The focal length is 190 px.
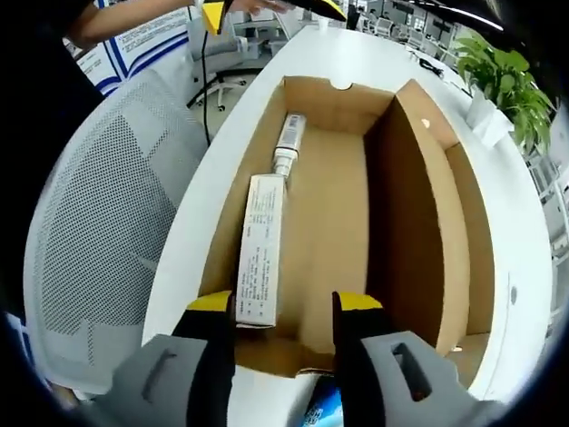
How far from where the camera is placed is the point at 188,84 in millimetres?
1421

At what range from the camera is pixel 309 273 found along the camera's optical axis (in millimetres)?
184

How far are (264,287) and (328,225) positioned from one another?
4.32 inches

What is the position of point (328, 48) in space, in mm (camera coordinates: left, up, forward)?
(-167, 626, 513)

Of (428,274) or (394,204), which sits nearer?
(428,274)

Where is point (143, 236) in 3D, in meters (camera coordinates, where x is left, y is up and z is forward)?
(0.189, -0.032, 0.206)

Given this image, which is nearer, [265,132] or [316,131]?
[265,132]

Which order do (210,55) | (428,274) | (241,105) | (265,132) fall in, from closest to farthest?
1. (428,274)
2. (265,132)
3. (241,105)
4. (210,55)

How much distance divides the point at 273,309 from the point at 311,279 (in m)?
0.075

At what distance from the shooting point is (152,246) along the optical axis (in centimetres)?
21.9

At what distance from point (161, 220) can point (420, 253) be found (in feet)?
1.003

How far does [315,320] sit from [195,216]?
0.180 m

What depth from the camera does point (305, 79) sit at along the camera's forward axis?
0.202 m

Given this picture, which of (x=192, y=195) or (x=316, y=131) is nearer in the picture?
(x=192, y=195)

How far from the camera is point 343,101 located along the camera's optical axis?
0.217m

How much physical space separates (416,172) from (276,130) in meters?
0.164

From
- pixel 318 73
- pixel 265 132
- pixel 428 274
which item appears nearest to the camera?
pixel 428 274

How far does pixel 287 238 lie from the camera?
20.0cm

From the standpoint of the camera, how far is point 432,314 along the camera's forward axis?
8.8cm

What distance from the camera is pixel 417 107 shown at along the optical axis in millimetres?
192

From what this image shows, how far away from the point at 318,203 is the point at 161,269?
204 millimetres

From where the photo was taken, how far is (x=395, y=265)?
15.7cm

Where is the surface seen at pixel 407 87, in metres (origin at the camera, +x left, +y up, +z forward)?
(-0.164, 0.165, 0.172)
